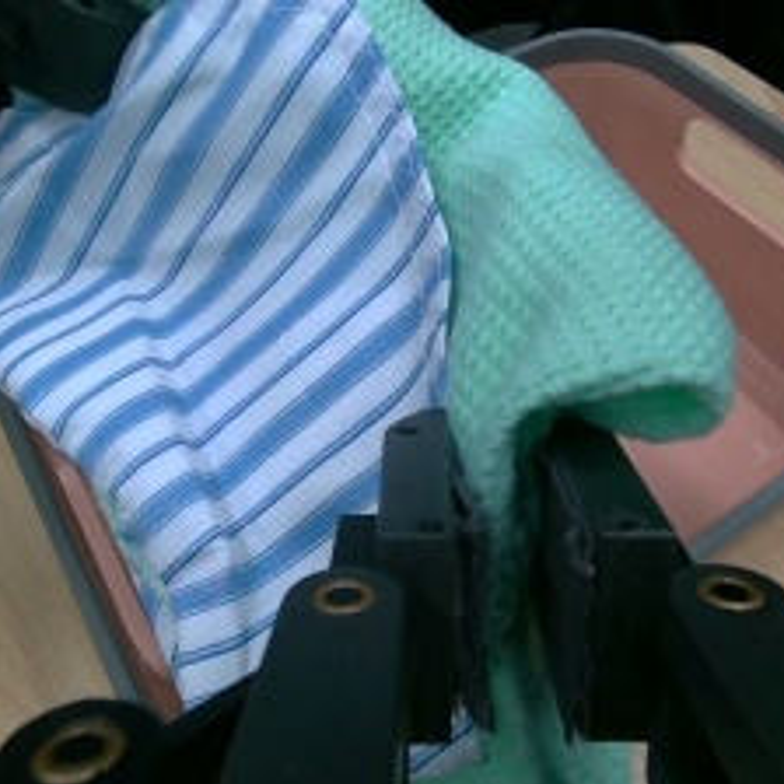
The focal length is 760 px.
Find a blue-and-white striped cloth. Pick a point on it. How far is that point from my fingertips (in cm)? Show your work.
Where the fingertips would meet: at (489, 463), depth ≈ 11.2 cm
Blue-and-white striped cloth: at (180, 271), depth ≈ 12.5 cm
Forward = object depth − fingertip depth = 12.5 − 11.2 = 1.3 cm
Right of the fingertips ≈ -5.0 cm
Down from the fingertips ≈ -3.1 cm
Straight-line distance = √(forward² + right² + down²) = √(1.3² + (-5.0)² + (-3.1)²) = 6.0 cm
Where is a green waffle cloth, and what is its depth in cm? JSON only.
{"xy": [593, 334], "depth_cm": 8.3}
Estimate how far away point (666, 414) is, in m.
0.09
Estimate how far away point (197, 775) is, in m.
0.06
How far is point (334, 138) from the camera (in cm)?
11.2
